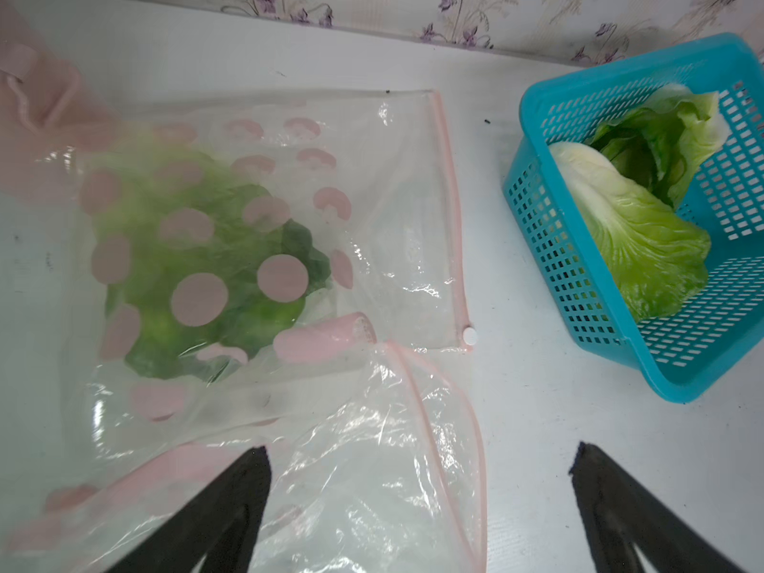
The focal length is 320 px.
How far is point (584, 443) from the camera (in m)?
0.330
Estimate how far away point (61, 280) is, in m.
0.239
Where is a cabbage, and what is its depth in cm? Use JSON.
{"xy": [654, 248], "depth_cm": 28.6}
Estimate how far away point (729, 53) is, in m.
0.371
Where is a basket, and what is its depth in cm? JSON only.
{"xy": [762, 200], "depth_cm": 39.8}
